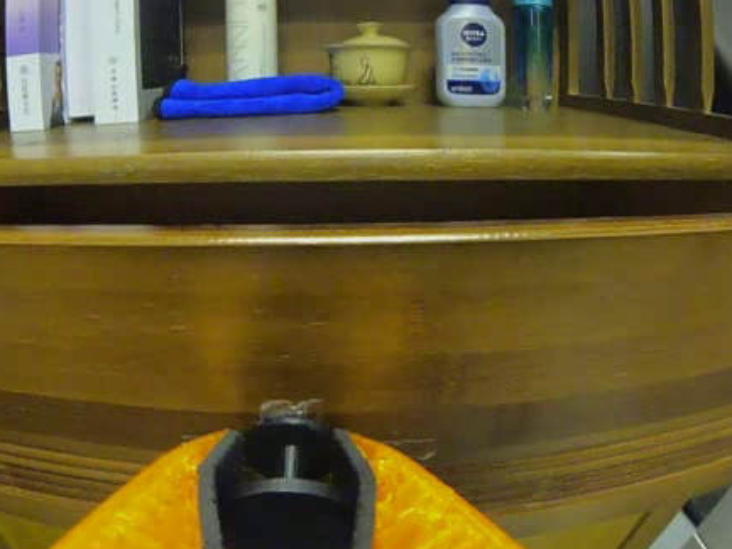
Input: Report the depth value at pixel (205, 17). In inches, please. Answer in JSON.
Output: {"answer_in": 18.7}
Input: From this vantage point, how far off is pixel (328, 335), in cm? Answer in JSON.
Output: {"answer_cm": 14.6}
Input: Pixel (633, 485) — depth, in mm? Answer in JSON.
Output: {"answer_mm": 181}
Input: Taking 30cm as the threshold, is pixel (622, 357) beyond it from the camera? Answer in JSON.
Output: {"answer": false}
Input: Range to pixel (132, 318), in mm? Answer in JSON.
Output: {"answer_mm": 140}
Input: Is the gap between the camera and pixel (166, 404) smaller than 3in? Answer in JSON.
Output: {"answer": false}
